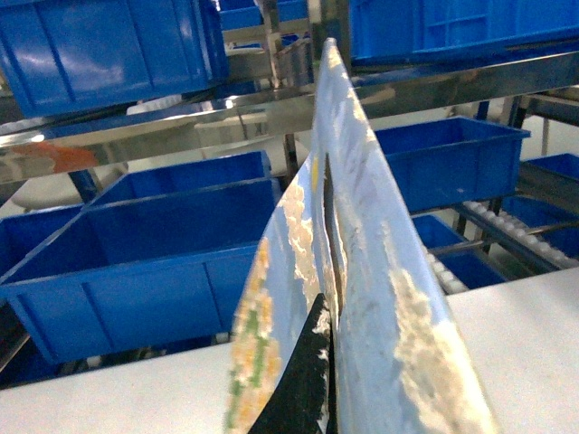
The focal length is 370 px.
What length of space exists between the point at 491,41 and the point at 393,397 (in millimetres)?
402

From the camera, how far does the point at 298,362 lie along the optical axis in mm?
73

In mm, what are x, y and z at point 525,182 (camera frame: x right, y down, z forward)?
(631, -119, 1006)

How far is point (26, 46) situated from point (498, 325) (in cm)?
84.0

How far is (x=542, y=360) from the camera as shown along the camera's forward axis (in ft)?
1.607

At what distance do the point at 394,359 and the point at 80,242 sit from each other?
2.839ft

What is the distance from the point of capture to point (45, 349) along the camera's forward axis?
590mm

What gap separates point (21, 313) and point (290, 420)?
0.662m

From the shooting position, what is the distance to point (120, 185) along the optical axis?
102.2 centimetres

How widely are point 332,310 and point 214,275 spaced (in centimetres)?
51.8

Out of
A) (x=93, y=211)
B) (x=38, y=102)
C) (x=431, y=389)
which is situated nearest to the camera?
(x=431, y=389)

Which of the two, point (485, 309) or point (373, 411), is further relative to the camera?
point (485, 309)

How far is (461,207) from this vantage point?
104.0 centimetres

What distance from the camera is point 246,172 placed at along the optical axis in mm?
1153

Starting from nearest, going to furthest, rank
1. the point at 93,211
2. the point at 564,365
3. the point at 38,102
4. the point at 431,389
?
the point at 431,389
the point at 564,365
the point at 38,102
the point at 93,211

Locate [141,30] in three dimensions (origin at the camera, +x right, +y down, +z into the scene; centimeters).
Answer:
(-25.0, -31.3, 57.9)

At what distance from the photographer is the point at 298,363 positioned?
0.073 meters

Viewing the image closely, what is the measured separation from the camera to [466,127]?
108.9 centimetres

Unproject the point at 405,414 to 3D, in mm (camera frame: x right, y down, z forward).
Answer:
(18, 32, 60)

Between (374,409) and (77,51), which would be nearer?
(374,409)

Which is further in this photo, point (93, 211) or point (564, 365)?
point (93, 211)

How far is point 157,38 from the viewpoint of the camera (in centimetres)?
58.8

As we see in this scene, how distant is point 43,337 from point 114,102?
406mm
